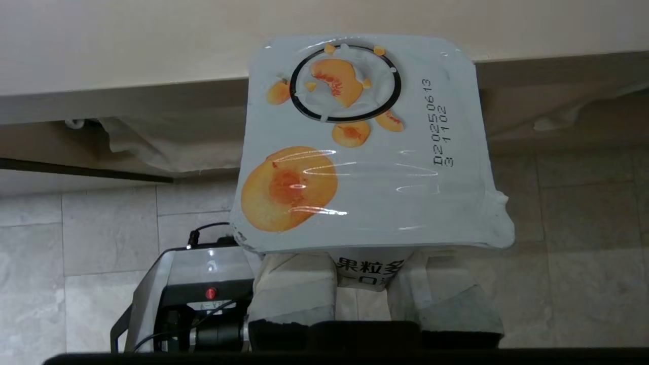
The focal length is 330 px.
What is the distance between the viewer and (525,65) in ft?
0.754

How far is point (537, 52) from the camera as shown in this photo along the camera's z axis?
220mm

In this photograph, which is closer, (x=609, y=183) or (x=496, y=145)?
(x=496, y=145)

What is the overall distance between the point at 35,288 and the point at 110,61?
131.8 cm

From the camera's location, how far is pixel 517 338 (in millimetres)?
1136

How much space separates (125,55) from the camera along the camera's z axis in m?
0.221

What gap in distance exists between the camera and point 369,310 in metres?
1.123

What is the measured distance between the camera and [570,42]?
0.722 ft

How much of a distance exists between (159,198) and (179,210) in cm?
7.9

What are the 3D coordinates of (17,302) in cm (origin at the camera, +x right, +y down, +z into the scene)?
(-105.4, 40.6, 112.3)

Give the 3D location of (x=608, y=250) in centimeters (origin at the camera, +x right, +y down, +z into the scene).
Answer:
(98.9, 23.1, 113.6)

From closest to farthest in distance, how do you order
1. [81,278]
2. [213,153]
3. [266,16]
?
[266,16] → [213,153] → [81,278]

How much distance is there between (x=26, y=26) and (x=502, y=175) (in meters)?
1.230

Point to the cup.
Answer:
(365, 146)

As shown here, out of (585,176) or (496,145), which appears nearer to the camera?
(496,145)

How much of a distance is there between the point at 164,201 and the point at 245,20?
1052 mm

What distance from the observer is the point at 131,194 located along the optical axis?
3.709ft

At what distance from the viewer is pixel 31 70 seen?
0.220 meters
